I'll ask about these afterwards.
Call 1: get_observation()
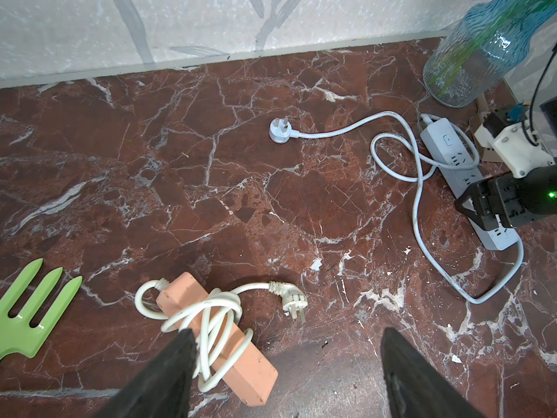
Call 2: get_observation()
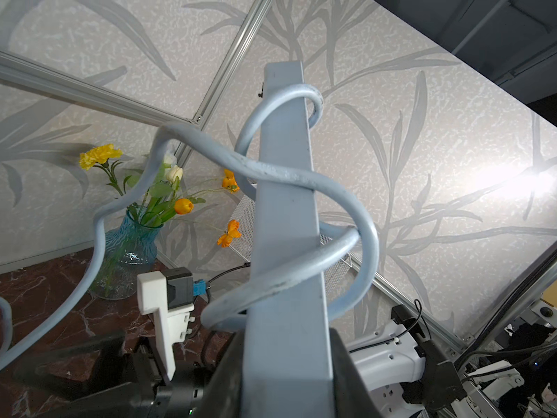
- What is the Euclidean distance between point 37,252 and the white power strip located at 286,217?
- approx. 0.751 meters
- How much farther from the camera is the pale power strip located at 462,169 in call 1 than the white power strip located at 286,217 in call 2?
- 0.302 meters
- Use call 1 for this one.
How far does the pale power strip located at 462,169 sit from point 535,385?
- approx. 0.333 meters
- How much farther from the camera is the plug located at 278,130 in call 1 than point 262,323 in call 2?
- 0.310 meters
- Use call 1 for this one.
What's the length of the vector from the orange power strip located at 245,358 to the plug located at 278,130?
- approx. 0.303 meters
